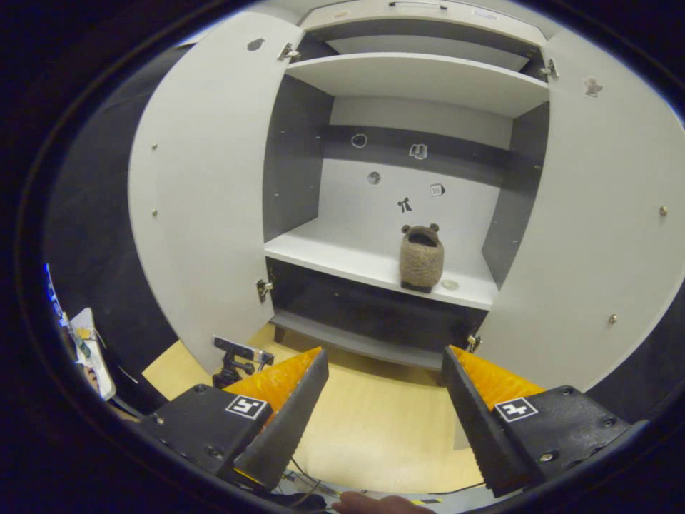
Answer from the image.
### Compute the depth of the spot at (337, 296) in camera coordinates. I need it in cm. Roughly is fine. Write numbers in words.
Sixty-two centimetres.

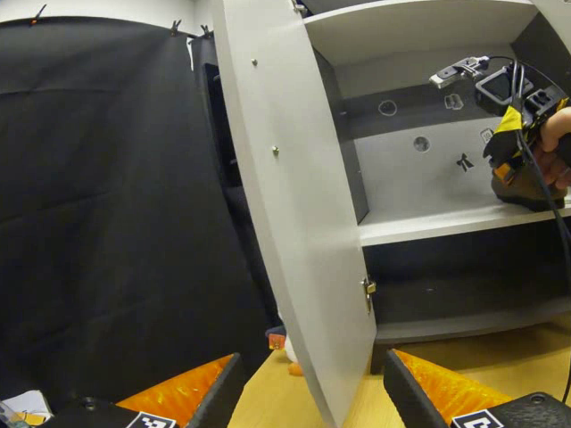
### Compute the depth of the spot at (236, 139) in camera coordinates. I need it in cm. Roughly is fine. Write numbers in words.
Twenty centimetres.

